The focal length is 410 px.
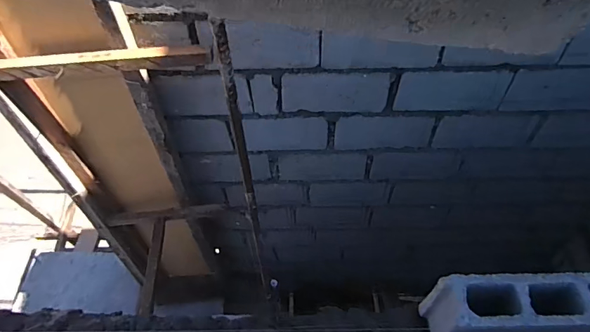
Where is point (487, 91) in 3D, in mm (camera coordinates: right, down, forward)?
(708, -274, 1495)

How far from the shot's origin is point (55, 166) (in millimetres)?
1516

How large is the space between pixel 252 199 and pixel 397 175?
71.3cm

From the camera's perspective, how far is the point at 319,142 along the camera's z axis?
173.3cm

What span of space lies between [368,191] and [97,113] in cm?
124.6

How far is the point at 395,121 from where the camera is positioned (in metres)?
1.630

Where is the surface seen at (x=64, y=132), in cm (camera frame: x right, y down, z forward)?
(-81.4, -12.1, 147.9)

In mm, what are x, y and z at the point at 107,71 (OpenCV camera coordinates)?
(-572, -291, 1269)

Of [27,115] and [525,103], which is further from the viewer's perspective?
[525,103]

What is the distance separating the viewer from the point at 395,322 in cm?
90.2

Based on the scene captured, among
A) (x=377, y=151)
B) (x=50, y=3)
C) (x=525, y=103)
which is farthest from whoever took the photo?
(x=377, y=151)

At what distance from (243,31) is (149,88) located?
35.5 cm

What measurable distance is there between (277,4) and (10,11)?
4.124ft

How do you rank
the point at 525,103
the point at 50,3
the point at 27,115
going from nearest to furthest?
the point at 50,3
the point at 27,115
the point at 525,103

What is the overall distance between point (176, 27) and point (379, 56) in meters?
0.677

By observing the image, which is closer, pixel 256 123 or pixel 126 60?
pixel 126 60

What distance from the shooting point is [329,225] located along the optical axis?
2.299m

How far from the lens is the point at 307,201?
2084mm

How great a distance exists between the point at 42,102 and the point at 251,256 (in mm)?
1380

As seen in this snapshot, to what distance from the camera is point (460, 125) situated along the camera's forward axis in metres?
1.637

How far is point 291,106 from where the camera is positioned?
5.163 feet

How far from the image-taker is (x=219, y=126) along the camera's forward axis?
1.635 meters

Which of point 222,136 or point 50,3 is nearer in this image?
point 50,3
